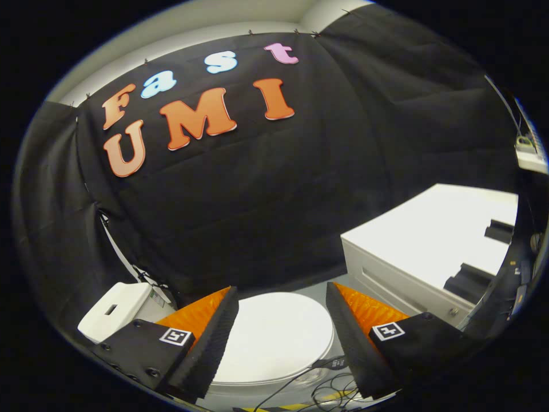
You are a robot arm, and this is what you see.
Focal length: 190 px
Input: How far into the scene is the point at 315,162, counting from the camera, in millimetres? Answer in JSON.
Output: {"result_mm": 1035}
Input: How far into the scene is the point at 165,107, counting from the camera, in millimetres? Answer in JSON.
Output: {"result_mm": 810}
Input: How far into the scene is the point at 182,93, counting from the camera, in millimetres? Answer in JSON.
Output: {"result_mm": 808}
